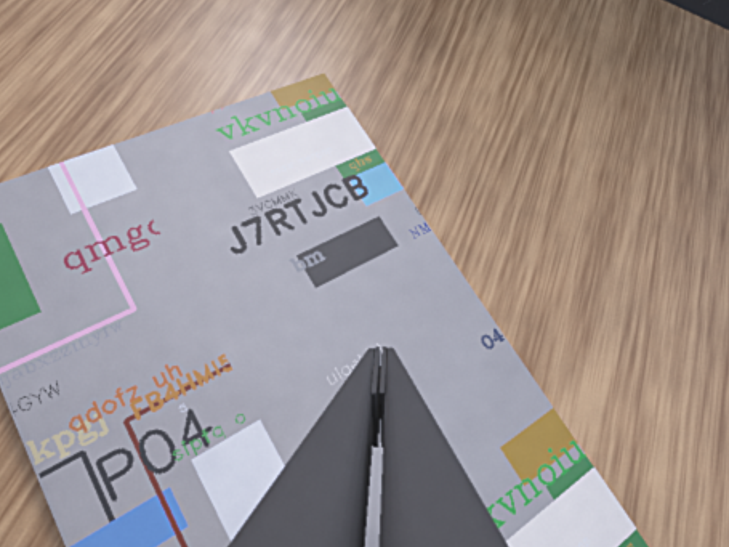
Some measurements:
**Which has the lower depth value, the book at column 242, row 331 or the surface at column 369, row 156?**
the book at column 242, row 331

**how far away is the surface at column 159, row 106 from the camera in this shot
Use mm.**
roughly 244 millimeters

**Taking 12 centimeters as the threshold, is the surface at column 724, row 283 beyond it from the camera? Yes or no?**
yes

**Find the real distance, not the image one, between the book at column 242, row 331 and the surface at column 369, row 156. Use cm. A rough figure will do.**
roughly 10 centimeters

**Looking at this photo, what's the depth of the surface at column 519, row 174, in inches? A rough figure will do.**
roughly 10 inches

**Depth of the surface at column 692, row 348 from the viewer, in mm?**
roughly 240 millimeters

